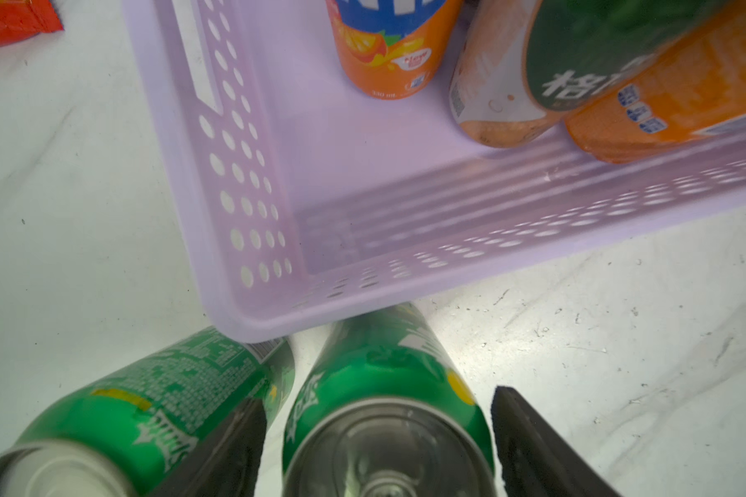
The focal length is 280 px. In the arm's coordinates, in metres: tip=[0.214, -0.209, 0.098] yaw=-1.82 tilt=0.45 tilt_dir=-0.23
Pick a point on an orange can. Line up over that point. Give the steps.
Orange can: pixel (393, 51)
Spot straight below the gripper: (358, 406)
Error right in the picture ≈ 0.016 m
Error up in the picture ≈ 0.130 m
Picture right, in the arm's axes = (cos(yaw), sin(yaw)) = (cos(-1.82), sin(-1.82)) = (-0.247, -0.969)
Picture up, in the arm's axes = (-sin(yaw), cos(yaw)) = (0.969, -0.247)
Move = error right × picture right + error up × picture up = 0.016 × (-0.247, -0.969) + 0.130 × (0.969, -0.247) = (0.122, -0.048) m
Goal = tip + move = (0.214, -0.209) + (0.122, -0.048) = (0.336, -0.257) m
Distance to move = √(0.122² + (-0.048)²) = 0.131 m
Lined up to begin with (within 0.02 m)? 0.131 ≥ 0.02, so no
